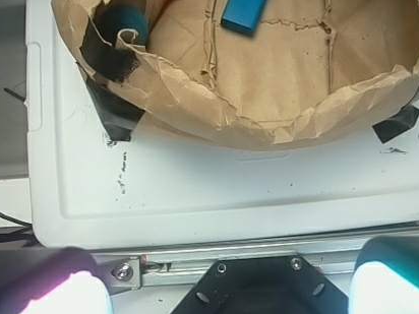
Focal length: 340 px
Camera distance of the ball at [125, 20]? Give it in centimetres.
About 26.8 centimetres.
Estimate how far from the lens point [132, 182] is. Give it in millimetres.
About 295 millimetres.
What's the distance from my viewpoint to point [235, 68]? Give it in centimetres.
About 29.5 centimetres.
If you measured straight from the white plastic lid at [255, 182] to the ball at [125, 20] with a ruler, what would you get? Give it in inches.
About 6.8 inches.
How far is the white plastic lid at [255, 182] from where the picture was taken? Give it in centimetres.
About 29.0 centimetres.
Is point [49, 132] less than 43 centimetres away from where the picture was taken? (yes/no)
Yes.
